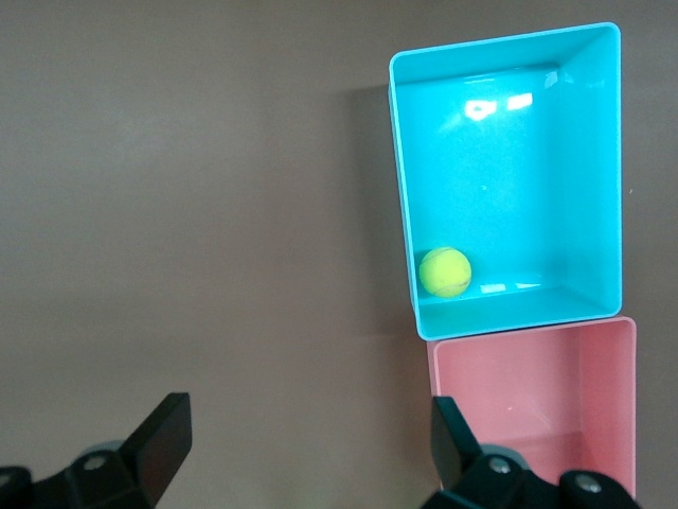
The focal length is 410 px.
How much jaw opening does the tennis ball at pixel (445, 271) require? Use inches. Probably around 2.5 inches.
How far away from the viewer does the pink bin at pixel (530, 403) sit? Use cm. I'd say 60.8 centimeters.
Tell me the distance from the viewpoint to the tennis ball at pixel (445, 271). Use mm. Around 508 millimeters.
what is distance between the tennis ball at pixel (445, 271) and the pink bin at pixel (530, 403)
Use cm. approx 27.1 centimeters
